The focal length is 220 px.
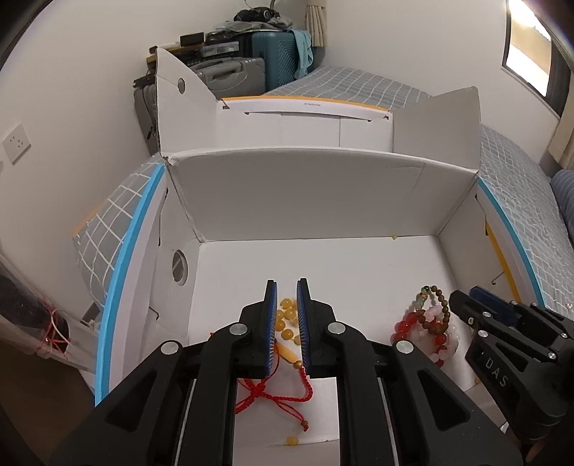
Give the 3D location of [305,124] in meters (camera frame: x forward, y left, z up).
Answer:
(0.361, -0.036, 0.200)

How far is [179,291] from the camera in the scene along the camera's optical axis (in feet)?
0.594

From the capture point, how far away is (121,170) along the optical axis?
606 millimetres

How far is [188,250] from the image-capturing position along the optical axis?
0.703ft

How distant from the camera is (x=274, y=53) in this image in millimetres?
650

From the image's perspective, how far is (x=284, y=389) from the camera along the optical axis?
0.160 m

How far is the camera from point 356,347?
0.066 metres

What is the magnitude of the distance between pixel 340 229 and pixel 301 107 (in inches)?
9.76

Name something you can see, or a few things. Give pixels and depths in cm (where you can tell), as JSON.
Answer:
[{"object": "open white cardboard box", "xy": [305, 194], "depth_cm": 20.3}, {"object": "amber bead bracelet", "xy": [287, 314]}]

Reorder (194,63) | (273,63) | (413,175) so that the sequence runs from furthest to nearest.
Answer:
1. (273,63)
2. (194,63)
3. (413,175)

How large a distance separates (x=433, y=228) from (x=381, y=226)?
0.291 feet

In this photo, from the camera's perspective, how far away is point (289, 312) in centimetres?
20.3

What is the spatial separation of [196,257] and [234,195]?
0.088 m

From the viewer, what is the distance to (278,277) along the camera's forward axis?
8.96 inches

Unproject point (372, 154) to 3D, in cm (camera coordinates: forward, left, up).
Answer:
(17.0, -7.5, 7.0)

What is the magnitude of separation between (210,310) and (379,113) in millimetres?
439

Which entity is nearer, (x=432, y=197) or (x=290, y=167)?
(x=290, y=167)

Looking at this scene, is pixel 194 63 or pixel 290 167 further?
pixel 194 63
